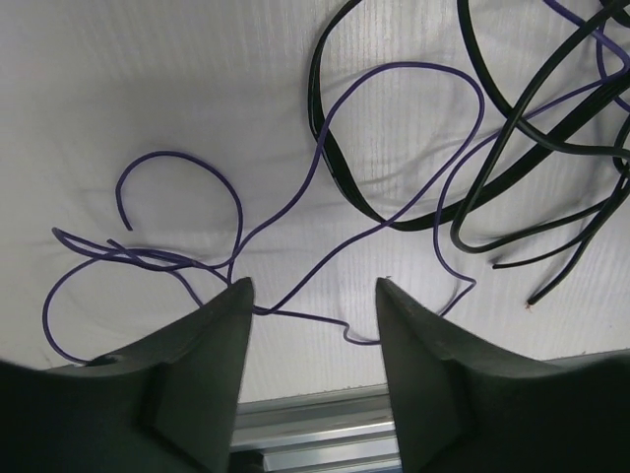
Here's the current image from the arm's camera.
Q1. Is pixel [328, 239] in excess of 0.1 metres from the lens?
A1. yep

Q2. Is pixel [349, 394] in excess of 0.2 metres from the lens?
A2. yep

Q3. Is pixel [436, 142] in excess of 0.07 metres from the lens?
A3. yep

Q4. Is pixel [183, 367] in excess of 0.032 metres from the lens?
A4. yep

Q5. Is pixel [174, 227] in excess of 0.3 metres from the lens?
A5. nope

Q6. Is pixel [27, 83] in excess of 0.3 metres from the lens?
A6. nope

